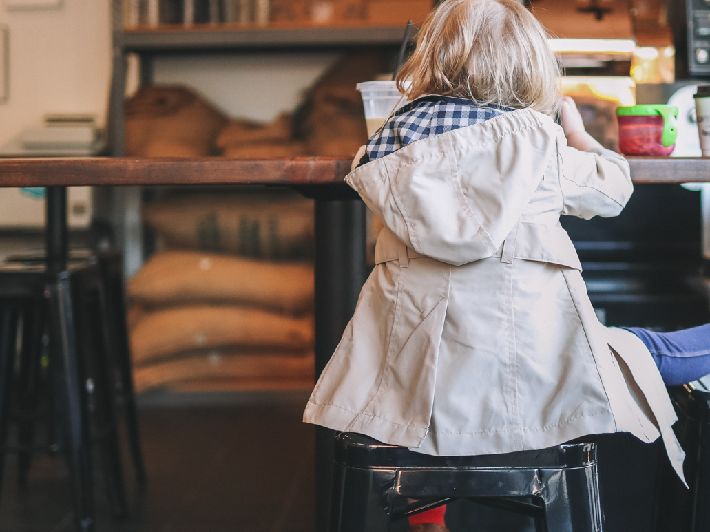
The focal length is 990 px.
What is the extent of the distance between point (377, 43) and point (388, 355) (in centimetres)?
304

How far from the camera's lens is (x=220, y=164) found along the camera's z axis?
1.40 meters

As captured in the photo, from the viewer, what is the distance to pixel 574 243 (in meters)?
2.30

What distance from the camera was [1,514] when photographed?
9.02 feet

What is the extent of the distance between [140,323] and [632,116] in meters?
3.04

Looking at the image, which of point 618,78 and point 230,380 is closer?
point 618,78

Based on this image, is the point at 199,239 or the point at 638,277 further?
the point at 199,239

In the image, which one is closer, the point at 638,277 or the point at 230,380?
the point at 638,277

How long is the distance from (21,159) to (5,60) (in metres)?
3.39

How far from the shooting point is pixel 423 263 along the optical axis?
1.28 meters

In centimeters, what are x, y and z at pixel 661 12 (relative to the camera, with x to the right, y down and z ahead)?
(112, -93, 353)

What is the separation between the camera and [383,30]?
394 centimetres

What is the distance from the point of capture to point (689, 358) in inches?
56.1

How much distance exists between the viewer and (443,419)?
1.20 m

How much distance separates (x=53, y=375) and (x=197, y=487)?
66 centimetres

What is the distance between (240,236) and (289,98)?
0.71 metres

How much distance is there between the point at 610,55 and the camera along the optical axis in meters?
2.23

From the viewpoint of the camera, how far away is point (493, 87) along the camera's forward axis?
4.29 ft

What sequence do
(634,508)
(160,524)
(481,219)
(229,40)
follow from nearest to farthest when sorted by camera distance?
(481,219)
(634,508)
(160,524)
(229,40)

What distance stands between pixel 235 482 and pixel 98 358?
21.9 inches

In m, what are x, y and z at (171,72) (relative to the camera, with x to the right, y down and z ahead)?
(-0.81, -0.86, 4.52)

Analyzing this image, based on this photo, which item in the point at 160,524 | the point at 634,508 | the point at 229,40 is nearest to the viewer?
the point at 634,508

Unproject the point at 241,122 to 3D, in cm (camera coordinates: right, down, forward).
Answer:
(-49, -62, 436)
